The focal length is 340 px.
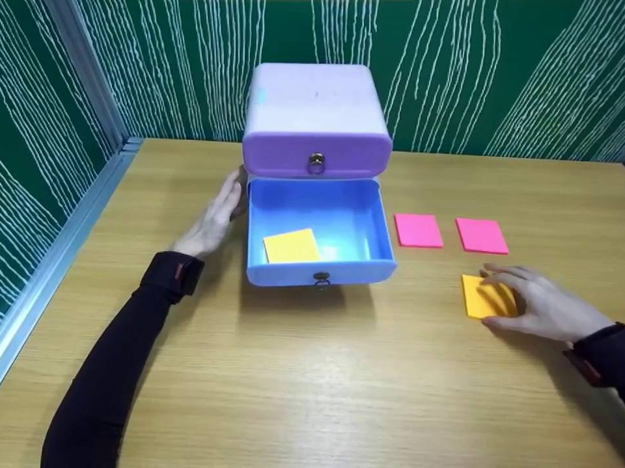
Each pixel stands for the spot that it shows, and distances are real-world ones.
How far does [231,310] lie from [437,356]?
0.31m

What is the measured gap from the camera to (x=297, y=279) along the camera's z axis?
462 mm

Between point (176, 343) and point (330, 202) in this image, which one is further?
point (330, 202)

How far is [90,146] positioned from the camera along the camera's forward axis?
74.5cm

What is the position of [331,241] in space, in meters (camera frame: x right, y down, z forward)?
(0.029, 0.012, 0.524)

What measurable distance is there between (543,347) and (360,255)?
292mm

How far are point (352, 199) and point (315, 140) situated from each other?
0.468 feet

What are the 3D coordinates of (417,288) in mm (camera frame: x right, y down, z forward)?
(169, 89, 564)

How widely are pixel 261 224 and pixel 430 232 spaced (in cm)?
31.9

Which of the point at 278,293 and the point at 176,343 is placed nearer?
the point at 176,343

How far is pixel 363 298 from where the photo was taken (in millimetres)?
548

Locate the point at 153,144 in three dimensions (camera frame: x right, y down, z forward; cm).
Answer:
(-36.0, -20.2, 76.2)

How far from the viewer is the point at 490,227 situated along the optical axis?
0.66 m

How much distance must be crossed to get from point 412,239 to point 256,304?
0.989 feet

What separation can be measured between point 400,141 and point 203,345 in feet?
2.06

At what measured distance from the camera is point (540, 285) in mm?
476

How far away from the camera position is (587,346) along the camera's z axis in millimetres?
433

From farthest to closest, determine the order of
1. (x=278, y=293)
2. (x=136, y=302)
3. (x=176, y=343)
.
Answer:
(x=278, y=293), (x=176, y=343), (x=136, y=302)

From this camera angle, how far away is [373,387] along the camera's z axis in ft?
1.50

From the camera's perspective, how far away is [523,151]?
833 mm

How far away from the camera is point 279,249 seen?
0.50m

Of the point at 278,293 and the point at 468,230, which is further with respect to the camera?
the point at 468,230

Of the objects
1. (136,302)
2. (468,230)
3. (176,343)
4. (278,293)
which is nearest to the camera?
(136,302)
